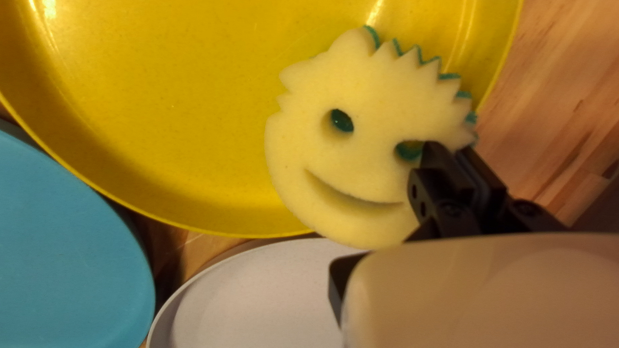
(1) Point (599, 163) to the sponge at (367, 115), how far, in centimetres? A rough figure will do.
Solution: 21
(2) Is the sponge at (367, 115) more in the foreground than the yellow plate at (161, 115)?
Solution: Yes
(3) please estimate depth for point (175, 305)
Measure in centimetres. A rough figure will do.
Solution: 26
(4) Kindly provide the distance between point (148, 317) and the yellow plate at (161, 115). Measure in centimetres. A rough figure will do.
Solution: 15
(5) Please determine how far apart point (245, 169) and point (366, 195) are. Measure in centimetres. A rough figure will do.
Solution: 9
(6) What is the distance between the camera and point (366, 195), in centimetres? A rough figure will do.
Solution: 16
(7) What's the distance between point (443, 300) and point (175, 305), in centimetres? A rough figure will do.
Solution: 24
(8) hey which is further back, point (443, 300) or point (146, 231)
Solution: point (146, 231)
